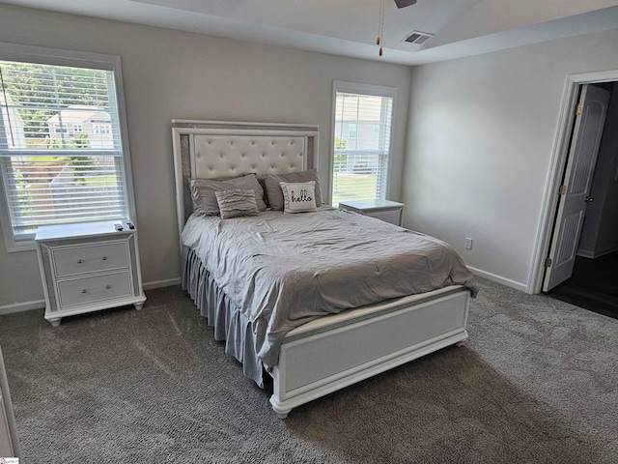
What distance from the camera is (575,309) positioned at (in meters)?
3.39

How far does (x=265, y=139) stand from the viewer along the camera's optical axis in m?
3.84

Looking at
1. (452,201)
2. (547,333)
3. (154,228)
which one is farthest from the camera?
(452,201)

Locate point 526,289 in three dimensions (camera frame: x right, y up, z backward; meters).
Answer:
(2.23, -0.59, -3.74)

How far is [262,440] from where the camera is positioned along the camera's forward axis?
1.88 m

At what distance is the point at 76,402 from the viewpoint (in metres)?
2.10

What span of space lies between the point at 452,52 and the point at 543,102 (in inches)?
41.8

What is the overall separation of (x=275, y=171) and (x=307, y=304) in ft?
7.45

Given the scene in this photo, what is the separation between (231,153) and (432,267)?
7.44 ft

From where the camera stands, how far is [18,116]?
9.37 ft

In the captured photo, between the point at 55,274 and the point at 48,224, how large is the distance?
56 cm

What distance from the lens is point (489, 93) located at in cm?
386

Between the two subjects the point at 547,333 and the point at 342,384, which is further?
the point at 547,333

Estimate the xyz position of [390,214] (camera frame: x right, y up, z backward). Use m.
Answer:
(0.97, 0.21, -4.34)

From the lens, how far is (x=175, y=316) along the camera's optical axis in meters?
3.11

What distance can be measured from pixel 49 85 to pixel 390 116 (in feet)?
12.0

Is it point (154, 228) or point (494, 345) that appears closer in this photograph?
point (494, 345)

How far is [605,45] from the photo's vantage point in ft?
9.77

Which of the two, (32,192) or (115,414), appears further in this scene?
(32,192)

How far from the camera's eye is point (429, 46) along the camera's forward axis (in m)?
3.72

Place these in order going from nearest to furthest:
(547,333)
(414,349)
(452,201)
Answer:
1. (414,349)
2. (547,333)
3. (452,201)

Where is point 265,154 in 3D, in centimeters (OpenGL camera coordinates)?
(-47, 83, -388)

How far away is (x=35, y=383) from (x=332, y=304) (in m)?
1.89
